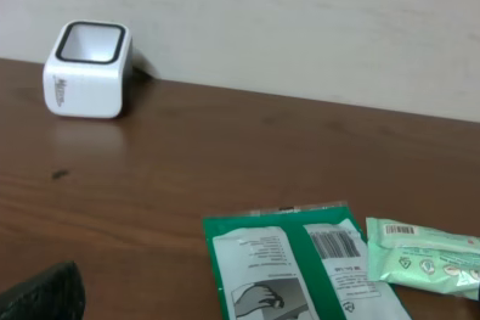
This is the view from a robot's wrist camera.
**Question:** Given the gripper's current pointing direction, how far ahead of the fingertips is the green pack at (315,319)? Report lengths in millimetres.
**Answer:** Approx. 122 mm.

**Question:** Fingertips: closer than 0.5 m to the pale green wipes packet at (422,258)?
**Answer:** yes

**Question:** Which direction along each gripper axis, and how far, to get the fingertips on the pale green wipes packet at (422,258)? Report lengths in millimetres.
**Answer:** Go 117 mm right, 139 mm down and 179 mm forward.

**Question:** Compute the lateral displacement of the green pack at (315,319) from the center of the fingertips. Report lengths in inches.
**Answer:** Approximately 1.1 in right.

